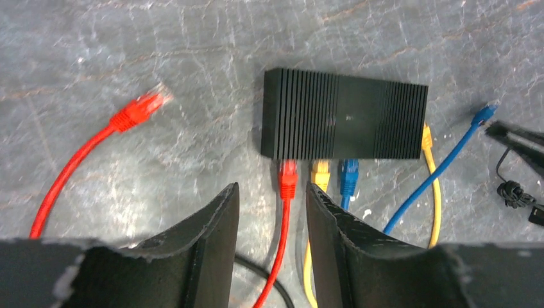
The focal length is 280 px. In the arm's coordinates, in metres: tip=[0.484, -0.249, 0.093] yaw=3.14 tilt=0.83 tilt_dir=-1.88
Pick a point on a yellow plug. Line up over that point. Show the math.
Yellow plug: at (320, 170)
Spot straight below the gripper: (242, 169)
Gap right in the image ≈ 0.061 m
Gap up in the image ≈ -0.002 m
Image right, in the arm's axes = (cos(yaw), sin(yaw)) = (cos(3.14), sin(3.14)) = (-1.000, 0.002)
Image up, in the arm's axes = (-sin(yaw), cos(yaw)) = (-0.002, -1.000)
Move = gap right × image right + gap up × image up = 0.061 × (-1.000, 0.002) + (-0.002) × (-0.002, -1.000) = (-0.061, 0.002) m
New position = tip + move = (0.484, -0.249) + (-0.061, 0.002) = (0.423, -0.247) m
Distance to move = √((-0.061)² + 0.002²) = 0.061 m
Lined up before moving (within 0.02 m)? 0.061 ≥ 0.02, so no
